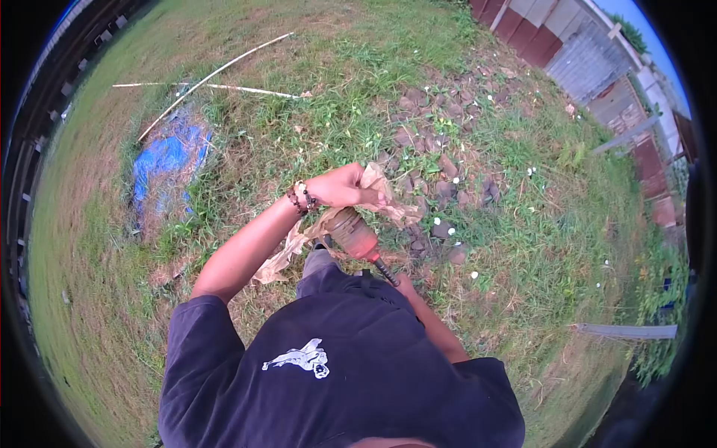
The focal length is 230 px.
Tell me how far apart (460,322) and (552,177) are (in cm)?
159.5

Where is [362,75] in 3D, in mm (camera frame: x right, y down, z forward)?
(79, -1067, 1489)

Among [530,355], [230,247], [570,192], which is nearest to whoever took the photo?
[230,247]

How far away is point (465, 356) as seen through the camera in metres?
0.343

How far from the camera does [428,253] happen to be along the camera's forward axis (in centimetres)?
144.5

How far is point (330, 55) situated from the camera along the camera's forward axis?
157.3cm

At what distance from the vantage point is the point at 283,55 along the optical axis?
1.550 meters

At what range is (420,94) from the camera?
1.630m

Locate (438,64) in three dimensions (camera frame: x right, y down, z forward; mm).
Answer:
(806, -1427, 1691)

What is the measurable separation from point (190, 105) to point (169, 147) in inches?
15.87

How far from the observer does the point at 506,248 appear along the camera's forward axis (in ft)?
4.499

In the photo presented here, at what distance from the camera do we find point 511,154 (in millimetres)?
1515

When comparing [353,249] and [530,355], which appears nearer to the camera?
[353,249]

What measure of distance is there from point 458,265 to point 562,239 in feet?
3.613

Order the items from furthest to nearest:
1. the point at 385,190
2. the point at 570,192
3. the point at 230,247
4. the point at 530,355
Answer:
the point at 570,192
the point at 530,355
the point at 385,190
the point at 230,247

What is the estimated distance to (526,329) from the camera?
118.4cm

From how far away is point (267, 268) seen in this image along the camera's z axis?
1.157 metres

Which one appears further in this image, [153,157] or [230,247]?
[153,157]

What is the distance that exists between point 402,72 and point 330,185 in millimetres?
1680

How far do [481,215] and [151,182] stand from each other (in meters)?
2.508

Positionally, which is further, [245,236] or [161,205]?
[161,205]

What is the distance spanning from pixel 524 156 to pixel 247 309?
2.423m

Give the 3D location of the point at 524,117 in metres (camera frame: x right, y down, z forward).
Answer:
(1.582, -0.913, 1.512)
